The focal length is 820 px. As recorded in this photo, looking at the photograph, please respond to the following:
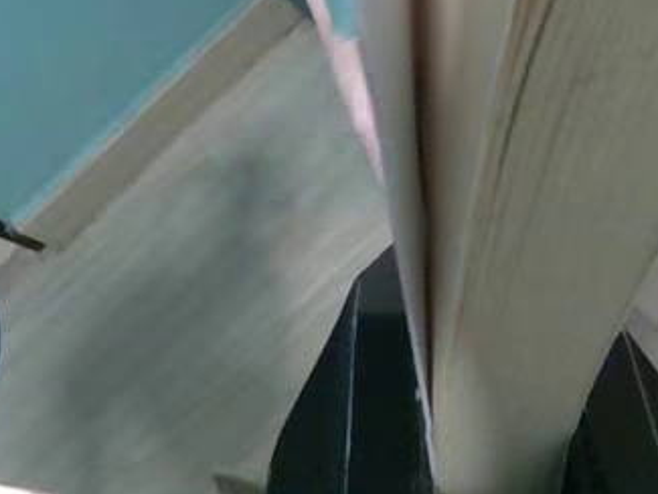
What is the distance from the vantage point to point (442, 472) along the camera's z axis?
6.7 cm

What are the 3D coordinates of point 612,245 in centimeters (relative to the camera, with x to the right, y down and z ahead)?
(2.0, 0.0, 5.6)

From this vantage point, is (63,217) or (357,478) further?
(63,217)

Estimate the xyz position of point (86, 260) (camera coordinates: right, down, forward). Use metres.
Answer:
(-0.289, 0.013, 1.026)

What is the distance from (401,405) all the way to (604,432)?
17mm

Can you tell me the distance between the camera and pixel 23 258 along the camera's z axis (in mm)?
1082

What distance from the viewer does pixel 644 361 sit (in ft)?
0.255

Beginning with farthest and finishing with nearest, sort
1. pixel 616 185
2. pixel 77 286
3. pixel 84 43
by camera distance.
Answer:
pixel 77 286 → pixel 84 43 → pixel 616 185

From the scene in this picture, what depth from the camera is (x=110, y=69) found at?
0.870 m

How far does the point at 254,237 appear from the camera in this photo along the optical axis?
914mm

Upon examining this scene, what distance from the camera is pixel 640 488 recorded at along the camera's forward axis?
0.216 feet

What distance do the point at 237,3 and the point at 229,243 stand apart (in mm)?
264

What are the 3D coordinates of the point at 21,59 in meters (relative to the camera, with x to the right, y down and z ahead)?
(-0.299, -0.184, 0.819)

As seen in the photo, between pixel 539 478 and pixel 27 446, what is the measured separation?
98.2 centimetres

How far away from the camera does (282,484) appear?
65 millimetres

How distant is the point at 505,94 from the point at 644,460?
0.035 metres

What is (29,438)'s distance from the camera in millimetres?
969

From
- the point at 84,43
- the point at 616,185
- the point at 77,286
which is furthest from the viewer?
the point at 77,286

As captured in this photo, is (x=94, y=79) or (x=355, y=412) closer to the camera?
(x=355, y=412)

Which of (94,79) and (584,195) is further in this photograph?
(94,79)

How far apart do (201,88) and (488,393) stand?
2.989 feet

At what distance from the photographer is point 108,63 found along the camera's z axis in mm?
863

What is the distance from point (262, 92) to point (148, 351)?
318 mm
